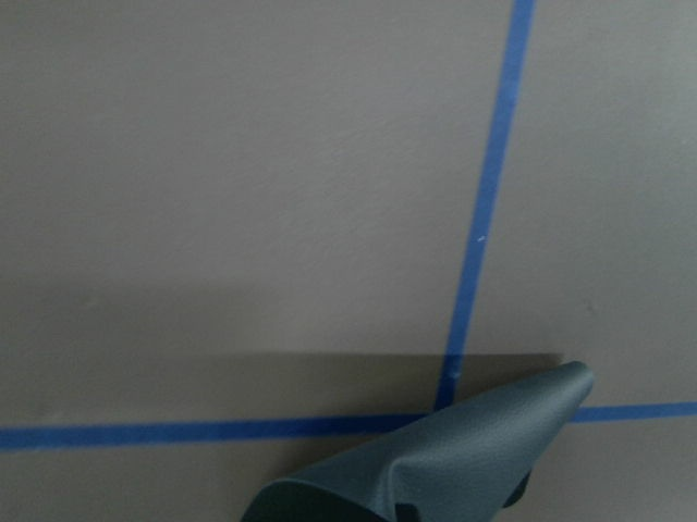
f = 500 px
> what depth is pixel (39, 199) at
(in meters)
Roughly 0.174 meters.
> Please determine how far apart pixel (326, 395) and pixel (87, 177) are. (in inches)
Roughly 5.3 inches.
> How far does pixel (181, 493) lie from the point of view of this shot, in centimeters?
Roughly 22.4 centimeters.
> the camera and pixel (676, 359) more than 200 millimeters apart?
Yep.
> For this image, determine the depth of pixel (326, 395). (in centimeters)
Roughly 23.4 centimeters.
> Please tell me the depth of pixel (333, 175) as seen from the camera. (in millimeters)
Roughly 205 millimeters.
